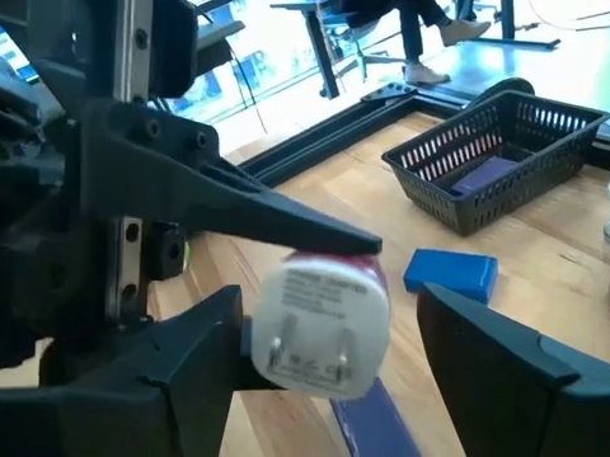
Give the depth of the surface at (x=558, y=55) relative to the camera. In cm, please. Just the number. 251.3
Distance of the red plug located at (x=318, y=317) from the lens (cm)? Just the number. 8.9
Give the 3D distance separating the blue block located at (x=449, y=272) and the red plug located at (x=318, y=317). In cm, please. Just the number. 24.3
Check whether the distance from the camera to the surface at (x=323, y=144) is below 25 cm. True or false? False
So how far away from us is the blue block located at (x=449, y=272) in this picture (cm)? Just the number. 30.9
